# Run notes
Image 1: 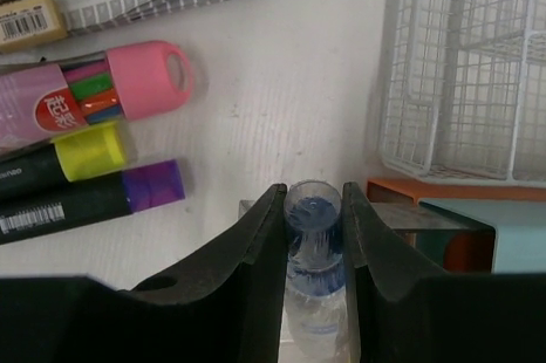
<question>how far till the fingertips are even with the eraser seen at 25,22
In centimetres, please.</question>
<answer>11.6 cm.</answer>
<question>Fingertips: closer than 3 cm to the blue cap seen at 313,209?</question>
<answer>Yes.</answer>
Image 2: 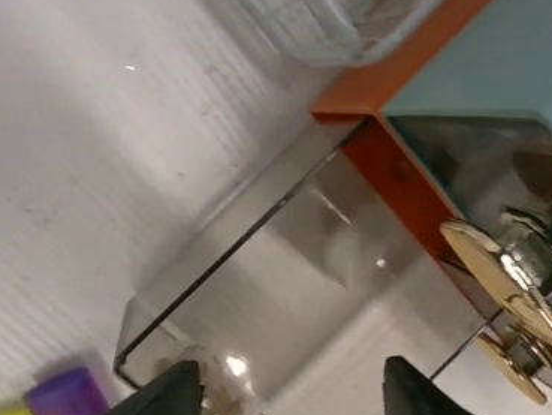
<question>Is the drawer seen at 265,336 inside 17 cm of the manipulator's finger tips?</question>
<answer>Yes.</answer>
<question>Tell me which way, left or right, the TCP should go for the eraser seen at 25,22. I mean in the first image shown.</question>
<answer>Left.</answer>
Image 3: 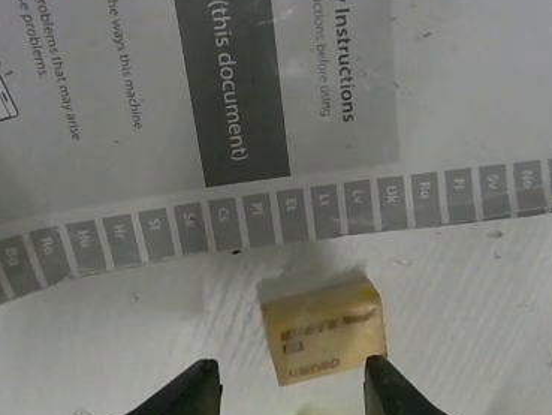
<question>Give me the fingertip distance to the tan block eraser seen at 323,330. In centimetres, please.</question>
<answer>1.8 cm.</answer>
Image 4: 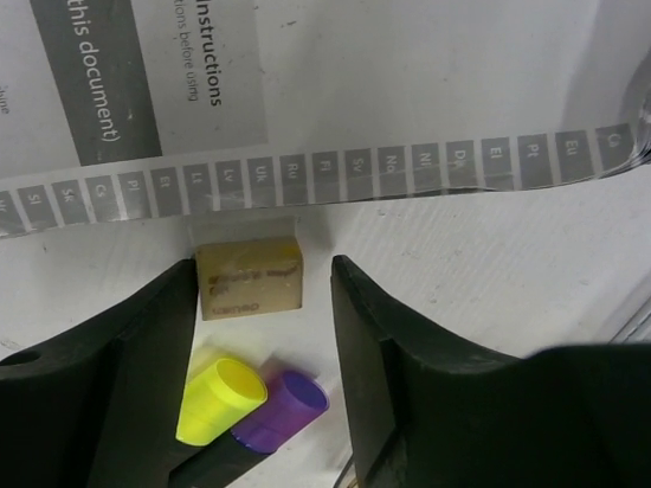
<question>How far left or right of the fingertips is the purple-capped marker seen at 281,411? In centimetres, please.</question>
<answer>Right: 0.5 cm.</answer>
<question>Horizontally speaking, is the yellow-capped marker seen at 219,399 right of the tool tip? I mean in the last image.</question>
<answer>No.</answer>
